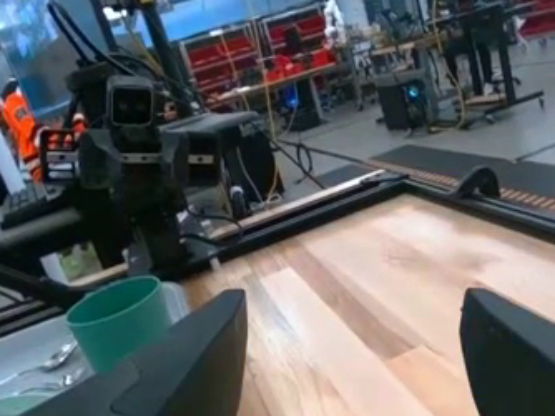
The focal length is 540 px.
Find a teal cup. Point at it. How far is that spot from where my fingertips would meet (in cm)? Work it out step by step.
Where the fingertips would meet: at (355, 312), depth ≈ 10.9 cm
Teal cup: at (120, 320), depth ≈ 41.1 cm
Ahead = object depth − fingertip depth = 41.1 − 10.9 = 30.2 cm
Right of the fingertips ≈ -15.1 cm
Down from the fingertips ≈ 5.8 cm
Straight-line distance = √(ahead² + right² + down²) = √(30.2² + (-15.1)² + 5.8²) = 34.3 cm
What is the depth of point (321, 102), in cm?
569.4
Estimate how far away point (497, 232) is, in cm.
61.3
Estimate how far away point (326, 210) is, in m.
0.809
